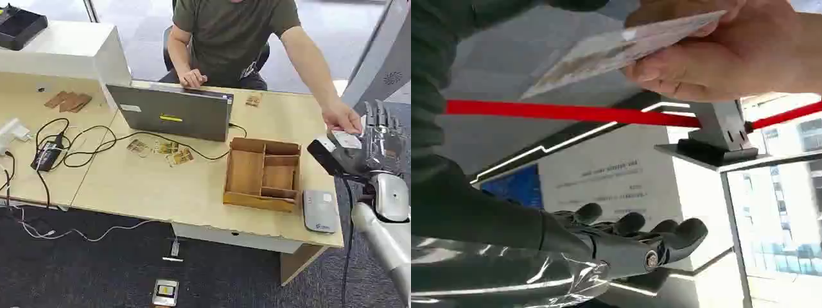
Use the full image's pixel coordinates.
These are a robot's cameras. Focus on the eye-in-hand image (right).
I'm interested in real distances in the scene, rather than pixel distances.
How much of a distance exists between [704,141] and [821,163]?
7.974 feet

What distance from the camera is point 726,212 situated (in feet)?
10.837

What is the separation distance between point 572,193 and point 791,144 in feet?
8.401

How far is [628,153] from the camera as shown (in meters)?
2.775

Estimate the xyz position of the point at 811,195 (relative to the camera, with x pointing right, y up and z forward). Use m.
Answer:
(2.072, -0.441, 2.817)

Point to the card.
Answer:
[616,48]

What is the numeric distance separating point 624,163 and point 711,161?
1.852 m

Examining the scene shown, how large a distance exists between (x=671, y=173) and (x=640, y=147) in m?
0.407

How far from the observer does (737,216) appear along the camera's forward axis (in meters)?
3.369

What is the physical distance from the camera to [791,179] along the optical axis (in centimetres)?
295.0

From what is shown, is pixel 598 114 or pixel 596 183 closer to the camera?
pixel 598 114

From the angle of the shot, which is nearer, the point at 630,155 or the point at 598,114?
the point at 598,114

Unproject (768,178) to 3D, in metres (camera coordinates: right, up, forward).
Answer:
(1.772, -0.282, 3.132)

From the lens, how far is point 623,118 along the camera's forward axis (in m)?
0.902

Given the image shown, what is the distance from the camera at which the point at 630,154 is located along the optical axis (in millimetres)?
2751

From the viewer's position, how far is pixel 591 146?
3.128 metres

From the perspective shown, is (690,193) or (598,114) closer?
(598,114)

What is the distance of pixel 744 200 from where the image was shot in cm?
331.2
